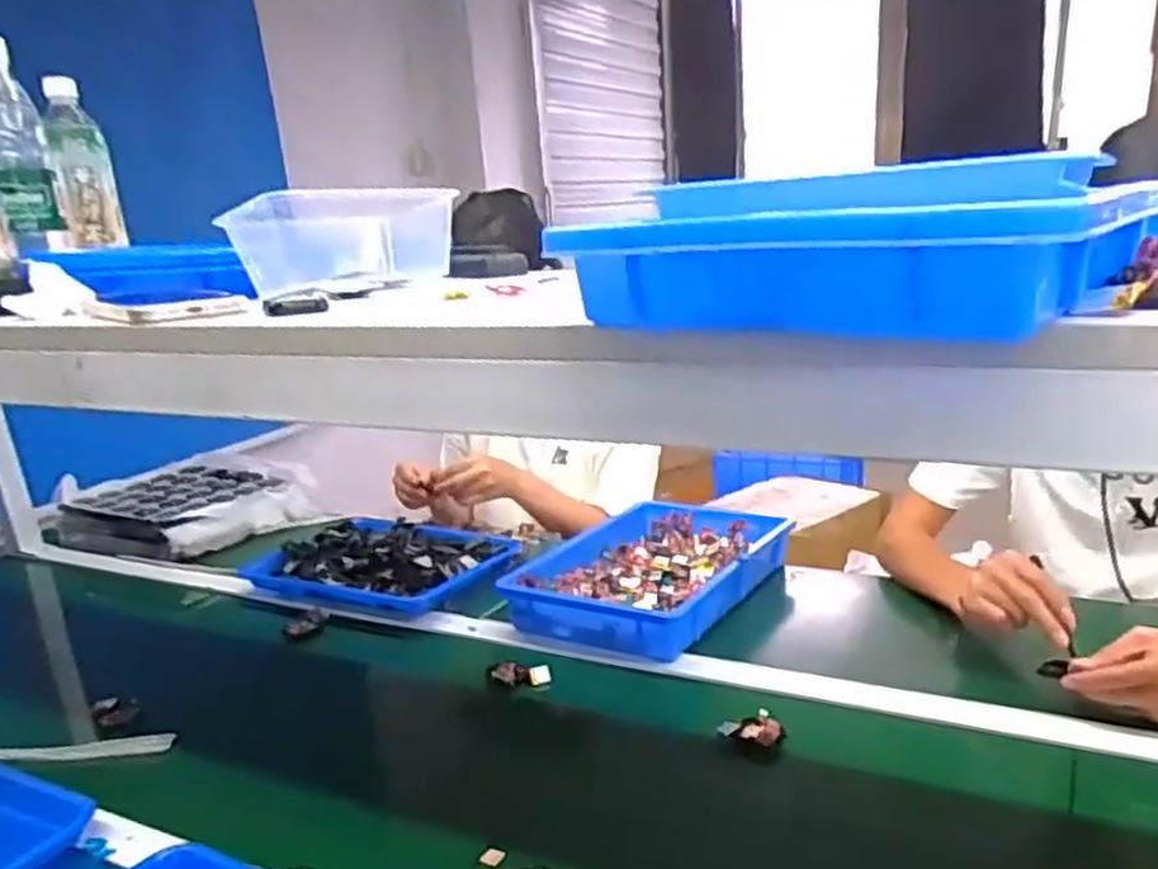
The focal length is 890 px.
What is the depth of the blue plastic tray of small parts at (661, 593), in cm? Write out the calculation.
Endpoints: (543, 637), (782, 517)
True span ≈ 35.1 cm
Span in the image = √((782 − 543)² + (637 − 517)²) = 267 px
Depth = focal length × true span ÷ span in the image = 890 × 35.1 ÷ 267 = 117.0 cm
